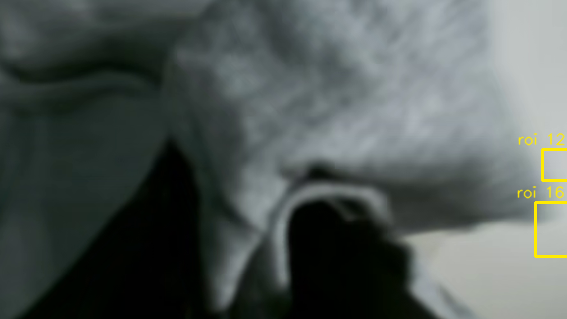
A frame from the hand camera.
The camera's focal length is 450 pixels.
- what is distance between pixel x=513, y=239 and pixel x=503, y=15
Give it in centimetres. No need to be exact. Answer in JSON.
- {"answer_cm": 11}
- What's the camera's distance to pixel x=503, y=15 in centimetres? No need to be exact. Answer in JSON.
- {"answer_cm": 25}
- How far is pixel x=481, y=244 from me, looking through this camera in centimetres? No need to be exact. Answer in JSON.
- {"answer_cm": 23}
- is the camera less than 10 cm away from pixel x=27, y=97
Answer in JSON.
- {"answer": false}
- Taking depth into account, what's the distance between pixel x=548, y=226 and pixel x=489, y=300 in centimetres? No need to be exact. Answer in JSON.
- {"answer_cm": 5}
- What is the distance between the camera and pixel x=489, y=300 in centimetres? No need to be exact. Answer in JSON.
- {"answer_cm": 23}
